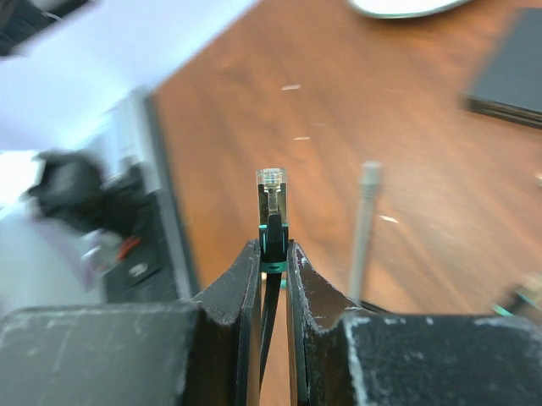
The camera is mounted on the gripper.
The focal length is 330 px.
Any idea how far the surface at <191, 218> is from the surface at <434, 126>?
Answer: Around 31.6 centimeters.
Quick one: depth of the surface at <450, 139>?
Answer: The camera is 32.0 centimeters from the surface at <450, 139>.
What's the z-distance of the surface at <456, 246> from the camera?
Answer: I'd estimate 28.6 centimeters.
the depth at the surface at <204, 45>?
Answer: I'd estimate 59.4 centimeters.
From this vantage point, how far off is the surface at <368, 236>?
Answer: 32.6 centimeters, roughly.
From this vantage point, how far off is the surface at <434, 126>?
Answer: It's about 33.2 centimeters away.
